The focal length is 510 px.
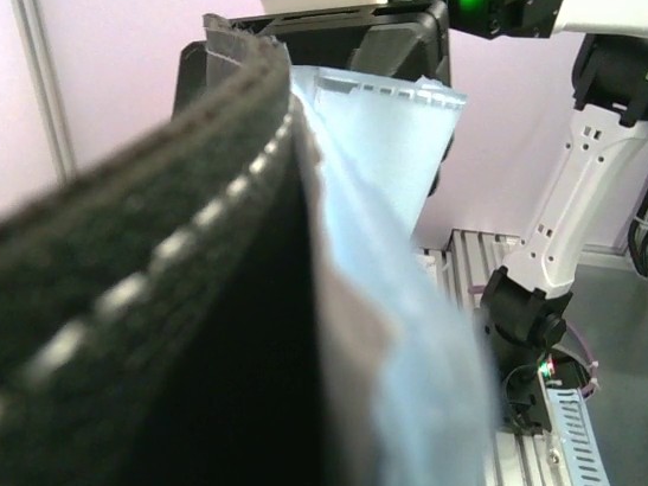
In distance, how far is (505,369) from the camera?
626 millimetres

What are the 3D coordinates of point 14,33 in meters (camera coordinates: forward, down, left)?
(0.771, -0.328, 0.485)

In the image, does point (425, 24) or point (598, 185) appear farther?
point (598, 185)

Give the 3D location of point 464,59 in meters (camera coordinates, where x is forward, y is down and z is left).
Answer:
(0.765, -0.269, -0.206)

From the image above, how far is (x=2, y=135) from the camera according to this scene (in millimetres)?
780

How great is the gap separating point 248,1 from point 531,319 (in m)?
0.584

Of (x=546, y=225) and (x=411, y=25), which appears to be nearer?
(x=411, y=25)

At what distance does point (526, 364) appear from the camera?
621 millimetres

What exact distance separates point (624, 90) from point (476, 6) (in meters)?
0.252

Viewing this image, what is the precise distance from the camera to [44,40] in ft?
2.671

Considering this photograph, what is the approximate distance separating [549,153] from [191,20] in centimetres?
59.8

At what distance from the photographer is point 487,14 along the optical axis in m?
0.273

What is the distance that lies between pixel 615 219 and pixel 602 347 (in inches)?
10.39

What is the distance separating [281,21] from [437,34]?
0.204 ft

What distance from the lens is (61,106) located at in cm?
87.7

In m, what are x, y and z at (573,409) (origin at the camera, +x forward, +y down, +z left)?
(0.623, 0.198, -0.297)

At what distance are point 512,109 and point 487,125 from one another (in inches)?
1.64

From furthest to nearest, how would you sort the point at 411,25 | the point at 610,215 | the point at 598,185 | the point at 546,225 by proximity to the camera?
the point at 610,215
the point at 546,225
the point at 598,185
the point at 411,25

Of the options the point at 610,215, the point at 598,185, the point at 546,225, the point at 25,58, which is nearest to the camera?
the point at 598,185

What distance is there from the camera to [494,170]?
859 millimetres

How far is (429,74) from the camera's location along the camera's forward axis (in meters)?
0.184

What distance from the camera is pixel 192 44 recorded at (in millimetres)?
209

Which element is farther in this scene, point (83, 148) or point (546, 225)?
point (83, 148)
